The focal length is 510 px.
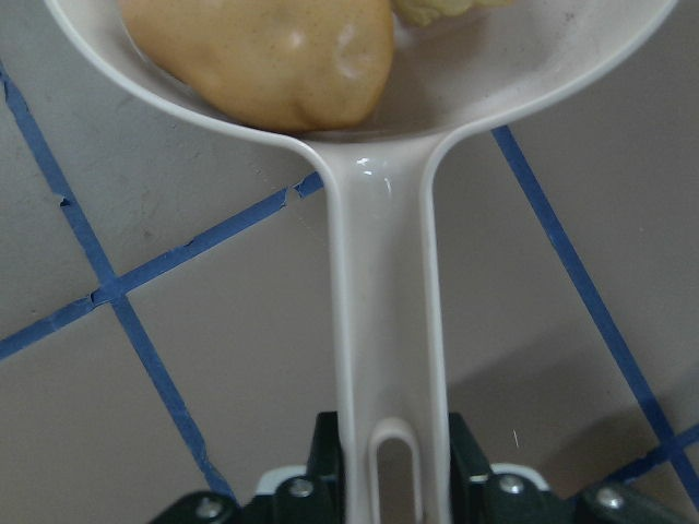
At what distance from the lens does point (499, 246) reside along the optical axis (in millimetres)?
321

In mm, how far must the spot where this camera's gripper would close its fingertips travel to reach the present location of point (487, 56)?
142

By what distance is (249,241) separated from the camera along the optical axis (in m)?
0.317

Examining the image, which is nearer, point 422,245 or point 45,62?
point 422,245

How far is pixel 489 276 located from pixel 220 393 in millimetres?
183

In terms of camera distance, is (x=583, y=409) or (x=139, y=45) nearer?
(x=139, y=45)

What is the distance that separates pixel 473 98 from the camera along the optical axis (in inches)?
7.37

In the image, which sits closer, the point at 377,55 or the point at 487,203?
the point at 377,55

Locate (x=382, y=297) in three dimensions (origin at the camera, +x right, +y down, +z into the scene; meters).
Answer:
(0.009, 0.011, 0.151)

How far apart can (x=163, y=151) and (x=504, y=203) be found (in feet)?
0.712

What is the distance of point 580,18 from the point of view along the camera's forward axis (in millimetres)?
174

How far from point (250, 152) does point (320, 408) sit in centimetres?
16.6

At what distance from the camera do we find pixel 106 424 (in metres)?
0.312

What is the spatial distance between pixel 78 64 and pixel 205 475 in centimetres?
26.9

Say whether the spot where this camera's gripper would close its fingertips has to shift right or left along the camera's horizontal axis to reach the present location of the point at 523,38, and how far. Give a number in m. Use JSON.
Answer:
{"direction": "right", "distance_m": 0.051}

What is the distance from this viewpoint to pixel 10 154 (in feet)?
1.037

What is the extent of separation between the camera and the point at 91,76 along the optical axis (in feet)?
1.047

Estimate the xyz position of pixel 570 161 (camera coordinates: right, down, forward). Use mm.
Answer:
(139, -64, 323)

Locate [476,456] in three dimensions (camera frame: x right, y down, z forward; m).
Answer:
(0.032, 0.049, 0.128)

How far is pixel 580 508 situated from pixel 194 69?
17.3 cm

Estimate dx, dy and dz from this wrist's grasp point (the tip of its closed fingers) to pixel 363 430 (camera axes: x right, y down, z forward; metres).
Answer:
(-0.009, -0.010, -0.018)

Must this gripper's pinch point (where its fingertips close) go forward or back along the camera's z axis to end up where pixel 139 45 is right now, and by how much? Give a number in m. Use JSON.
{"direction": "forward", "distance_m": 0.024}

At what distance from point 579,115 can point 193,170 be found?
0.247 metres

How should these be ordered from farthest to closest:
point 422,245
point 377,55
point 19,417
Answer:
point 19,417 → point 377,55 → point 422,245

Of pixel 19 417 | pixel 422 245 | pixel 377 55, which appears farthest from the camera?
pixel 19 417

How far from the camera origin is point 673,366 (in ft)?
1.050

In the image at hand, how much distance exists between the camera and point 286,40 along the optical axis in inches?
6.73
